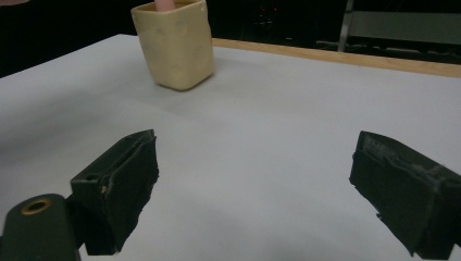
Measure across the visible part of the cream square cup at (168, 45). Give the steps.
Actual size ≈ 10.0 cm
Endpoints: (144, 53), (210, 33)
Size in pixels = sqrt((210 - 144)^2 + (53 - 33)^2) = 69 px
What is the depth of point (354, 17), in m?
1.456
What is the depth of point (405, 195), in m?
0.067
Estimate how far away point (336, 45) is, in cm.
164.4
